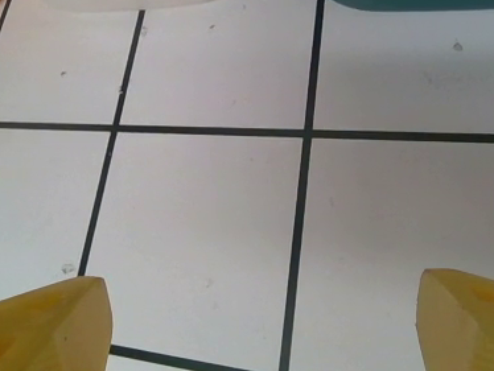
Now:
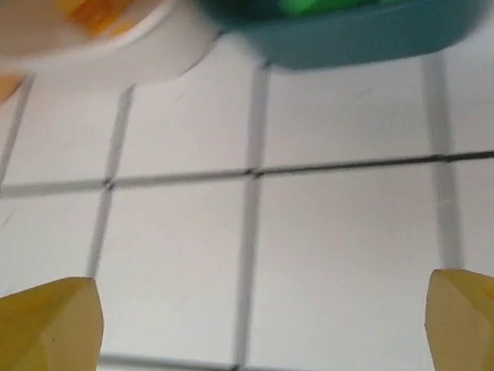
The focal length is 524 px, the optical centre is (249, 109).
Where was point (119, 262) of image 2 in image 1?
[126, 229]
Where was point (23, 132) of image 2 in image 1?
[1, 55]
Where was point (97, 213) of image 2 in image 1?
[102, 165]
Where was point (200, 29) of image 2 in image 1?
out of view
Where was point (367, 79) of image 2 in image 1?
[461, 30]
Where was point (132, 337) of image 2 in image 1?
[143, 324]
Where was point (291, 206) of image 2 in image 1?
[356, 181]
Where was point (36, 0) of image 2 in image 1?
out of view
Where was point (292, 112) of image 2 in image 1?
[359, 63]
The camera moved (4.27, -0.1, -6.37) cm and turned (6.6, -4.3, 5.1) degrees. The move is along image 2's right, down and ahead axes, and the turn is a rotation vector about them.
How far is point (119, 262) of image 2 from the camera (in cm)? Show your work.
Same point in image 1: (126, 229)
Lens distortion: small
Corrected for the turn = (126, 229) rotated by (-6.6, 4.3, -5.1) degrees = (177, 301)
Parallax in x = 177 − 119 = 58 px
Pixels from centre = 177 − 249 = -72 px
Depth = (focal length × move right − pixels from centre × move ahead) ÷ parallax = (524 × 4.27 − (-72) × (-6.37)) ÷ 58 = (2237.48 − 458.64) ÷ 58 = 1778.84 ÷ 58 = 30.7 cm
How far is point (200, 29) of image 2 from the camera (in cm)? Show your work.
Same point in image 1: out of view, so can't triangulate
Depth by eye ≈ 32.1 cm
